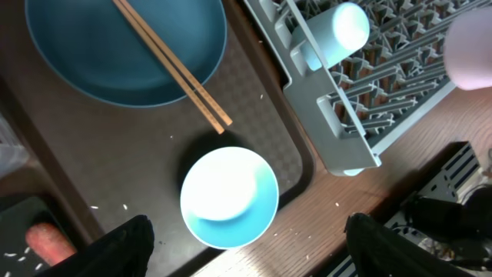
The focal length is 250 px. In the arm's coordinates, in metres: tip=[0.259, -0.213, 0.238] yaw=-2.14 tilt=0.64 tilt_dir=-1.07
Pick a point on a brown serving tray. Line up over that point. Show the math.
Brown serving tray: at (117, 153)
Spot straight below the gripper: (186, 184)
Gap right in the image ≈ -0.080 m
Gap up in the image ≈ 0.036 m
Image right, in the arm's axes = (cos(yaw), sin(yaw)) = (cos(-2.14), sin(-2.14)) = (-0.539, -0.842)
Image up, in the arm's axes = (-sin(yaw), cos(yaw)) = (0.842, -0.539)
Move = gap right × image right + gap up × image up = -0.080 × (-0.539, -0.842) + 0.036 × (0.842, -0.539) = (0.073, 0.048) m
Goal = tip + move = (0.259, -0.213) + (0.073, 0.048) = (0.332, -0.165) m
Distance to move = √(0.073² + 0.048²) = 0.087 m
Lined up before the move (within 0.02 m)? 0.087 ≥ 0.02, so no
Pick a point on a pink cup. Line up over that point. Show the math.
Pink cup: at (469, 37)
Spot straight below the gripper: (186, 184)
Gap right in the image ≈ 0.230 m
Gap up in the image ≈ 0.141 m
Image right, in the arm's axes = (cos(yaw), sin(yaw)) = (cos(-2.14), sin(-2.14)) = (-0.539, -0.842)
Image up, in the arm's axes = (-sin(yaw), cos(yaw)) = (0.842, -0.539)
Move = gap right × image right + gap up × image up = 0.230 × (-0.539, -0.842) + 0.141 × (0.842, -0.539) = (-0.005, -0.270) m
Goal = tip + move = (0.259, -0.213) + (-0.005, -0.270) = (0.254, -0.483) m
Distance to move = √((-0.005)² + (-0.270)²) = 0.270 m
Lined up before the move (within 0.02 m)? 0.270 ≥ 0.02, so no
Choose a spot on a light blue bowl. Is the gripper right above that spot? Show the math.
Light blue bowl: at (227, 234)
Spot straight below the gripper: (186, 184)
Gap right in the image ≈ 0.056 m
Gap up in the image ≈ -0.066 m
Image right, in the arm's axes = (cos(yaw), sin(yaw)) = (cos(-2.14), sin(-2.14)) = (-0.539, -0.842)
Image up, in the arm's axes = (-sin(yaw), cos(yaw)) = (0.842, -0.539)
Move = gap right × image right + gap up × image up = 0.056 × (-0.539, -0.842) + (-0.066) × (0.842, -0.539) = (-0.086, -0.012) m
Goal = tip + move = (0.259, -0.213) + (-0.086, -0.012) = (0.173, -0.225) m
Distance to move = √((-0.086)² + (-0.012)²) = 0.087 m
Lined up (within 0.02 m)? 0.087 ≥ 0.02, so no
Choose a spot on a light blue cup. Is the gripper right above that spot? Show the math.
Light blue cup: at (227, 218)
Spot straight below the gripper: (186, 184)
Gap right in the image ≈ 0.061 m
Gap up in the image ≈ -0.050 m
Image right, in the arm's axes = (cos(yaw), sin(yaw)) = (cos(-2.14), sin(-2.14)) = (-0.539, -0.842)
Image up, in the arm's axes = (-sin(yaw), cos(yaw)) = (0.842, -0.539)
Move = gap right × image right + gap up × image up = 0.061 × (-0.539, -0.842) + (-0.050) × (0.842, -0.539) = (-0.075, -0.024) m
Goal = tip + move = (0.259, -0.213) + (-0.075, -0.024) = (0.184, -0.237) m
Distance to move = √((-0.075)² + (-0.024)²) = 0.079 m
Lined up (within 0.02 m)? 0.079 ≥ 0.02, so no
